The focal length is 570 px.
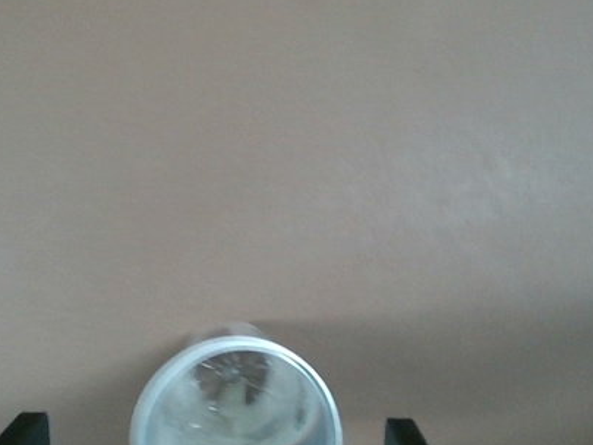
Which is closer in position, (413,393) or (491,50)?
(413,393)

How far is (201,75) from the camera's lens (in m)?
0.433

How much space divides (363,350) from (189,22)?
283 mm

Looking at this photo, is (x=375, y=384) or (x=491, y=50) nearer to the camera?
(x=375, y=384)

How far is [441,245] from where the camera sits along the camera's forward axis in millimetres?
440

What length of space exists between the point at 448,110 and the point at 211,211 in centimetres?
20.1

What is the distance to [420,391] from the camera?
0.423 m

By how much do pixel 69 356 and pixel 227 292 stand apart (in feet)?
0.402

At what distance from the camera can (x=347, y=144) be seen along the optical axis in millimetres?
441

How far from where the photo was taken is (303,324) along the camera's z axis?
41.9 centimetres

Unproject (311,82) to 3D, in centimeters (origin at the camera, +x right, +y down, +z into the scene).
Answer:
(1.1, -10.8, 44.3)

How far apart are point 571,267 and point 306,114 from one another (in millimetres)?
235

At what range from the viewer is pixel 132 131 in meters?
0.420

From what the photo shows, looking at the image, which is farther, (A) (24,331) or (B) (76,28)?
(B) (76,28)

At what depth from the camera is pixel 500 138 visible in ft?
1.501

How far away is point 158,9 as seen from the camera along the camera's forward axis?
435mm

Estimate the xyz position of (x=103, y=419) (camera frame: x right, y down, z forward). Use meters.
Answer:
(-0.138, 0.140, 0.391)
